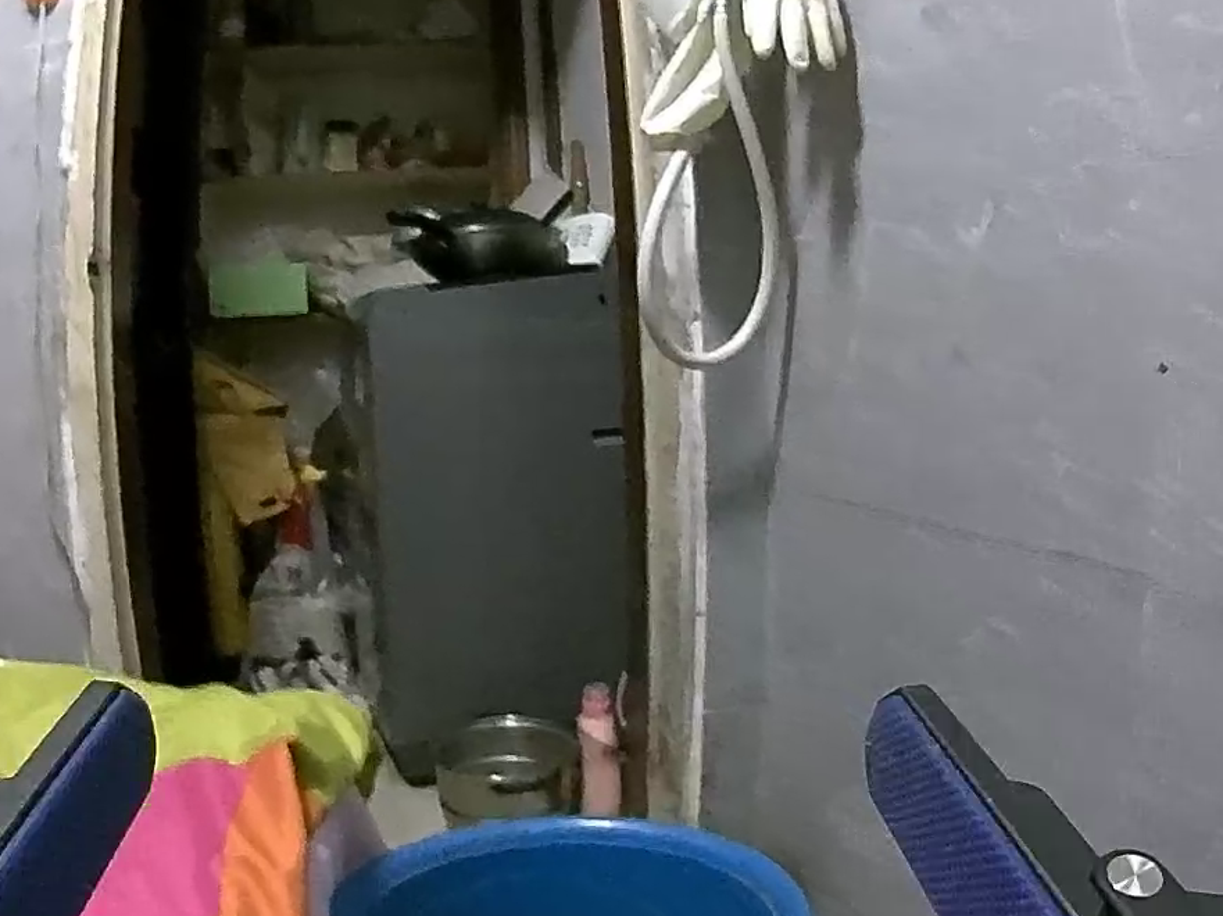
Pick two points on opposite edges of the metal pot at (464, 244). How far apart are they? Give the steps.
Physical size ≈ 30.4 cm
Opposite edges: (406, 245), (565, 245)
Size in the image = 565 - 406 = 159 px
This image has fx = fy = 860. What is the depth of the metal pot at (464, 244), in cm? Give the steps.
Depth = focal length × physical size / size in the image = 860 × 30.4 / 159 = 164.4 cm
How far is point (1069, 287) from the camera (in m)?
0.523
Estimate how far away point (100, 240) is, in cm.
92.0
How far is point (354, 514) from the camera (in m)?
1.608
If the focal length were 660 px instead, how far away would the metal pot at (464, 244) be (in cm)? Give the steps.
Depth = focal length × physical size / size in the image = 660 × 30.4 / 159 = 126.2 cm
